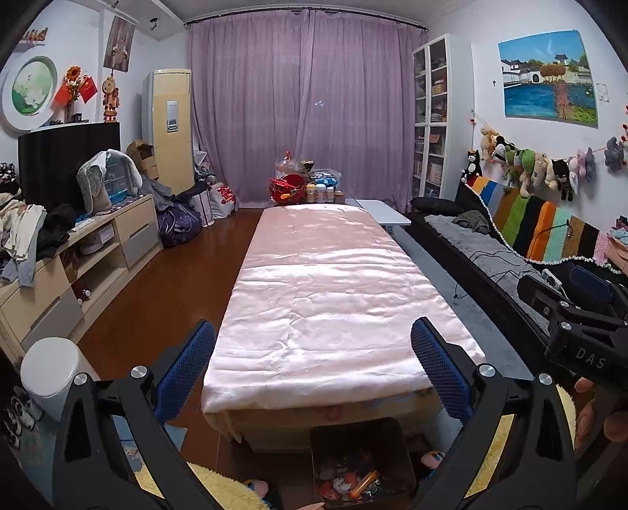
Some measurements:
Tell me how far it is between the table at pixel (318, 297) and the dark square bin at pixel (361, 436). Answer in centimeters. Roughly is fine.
34 cm

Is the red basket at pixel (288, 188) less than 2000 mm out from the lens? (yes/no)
yes

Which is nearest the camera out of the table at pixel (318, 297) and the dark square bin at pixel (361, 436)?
the dark square bin

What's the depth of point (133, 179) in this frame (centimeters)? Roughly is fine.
134 cm

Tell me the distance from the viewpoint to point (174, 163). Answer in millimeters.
1928 mm

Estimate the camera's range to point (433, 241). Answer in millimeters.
1559 mm

